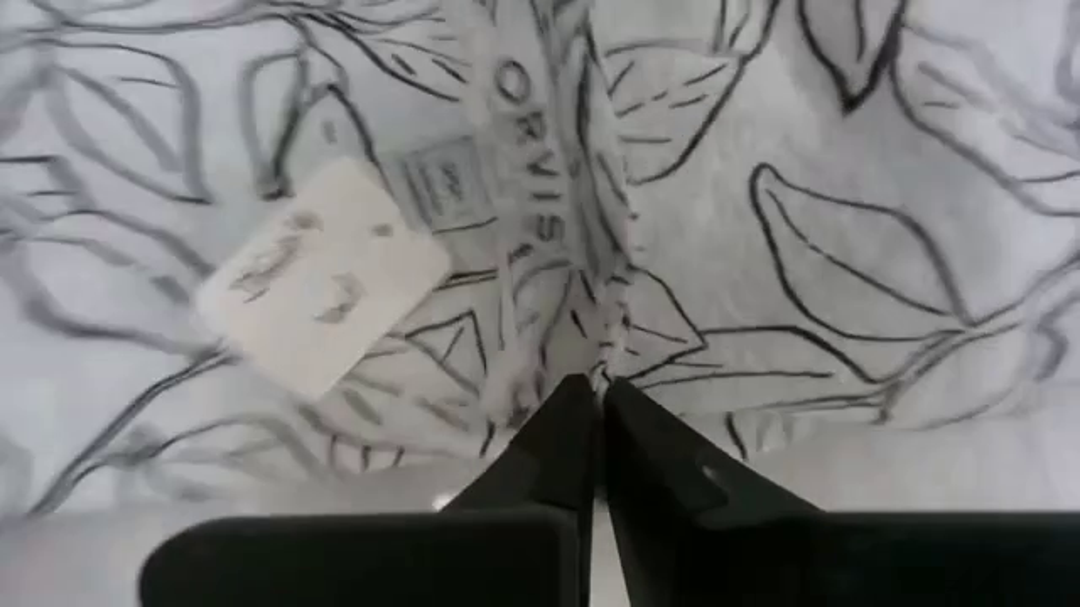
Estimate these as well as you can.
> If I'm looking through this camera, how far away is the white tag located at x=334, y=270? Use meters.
0.130 meters.
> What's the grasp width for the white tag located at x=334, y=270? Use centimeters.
5.0 centimeters.
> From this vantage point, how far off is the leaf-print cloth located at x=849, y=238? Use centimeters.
12.9 centimeters.
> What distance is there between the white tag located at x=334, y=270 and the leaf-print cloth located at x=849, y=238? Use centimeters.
12.3 centimeters.
